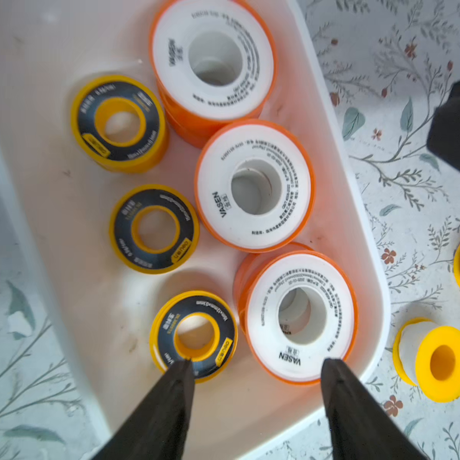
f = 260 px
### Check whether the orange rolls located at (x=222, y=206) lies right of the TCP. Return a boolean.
False

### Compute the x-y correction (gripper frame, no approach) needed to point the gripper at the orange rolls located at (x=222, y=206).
The gripper should go 0.023 meters to the left and 0.035 meters up.

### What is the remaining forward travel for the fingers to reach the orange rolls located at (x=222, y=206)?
Still 0.067 meters.

